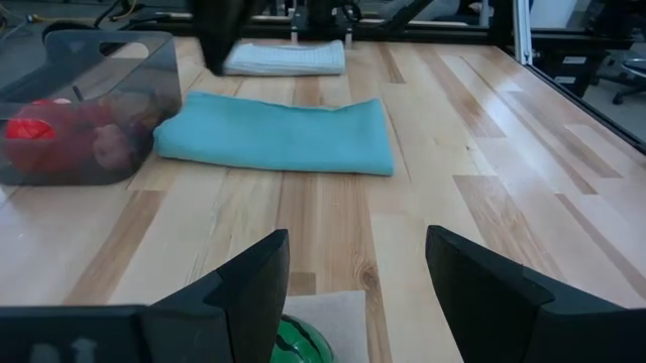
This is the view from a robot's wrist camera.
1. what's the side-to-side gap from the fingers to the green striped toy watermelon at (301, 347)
1.9 centimetres left
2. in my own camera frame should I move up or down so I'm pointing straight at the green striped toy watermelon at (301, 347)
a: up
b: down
b
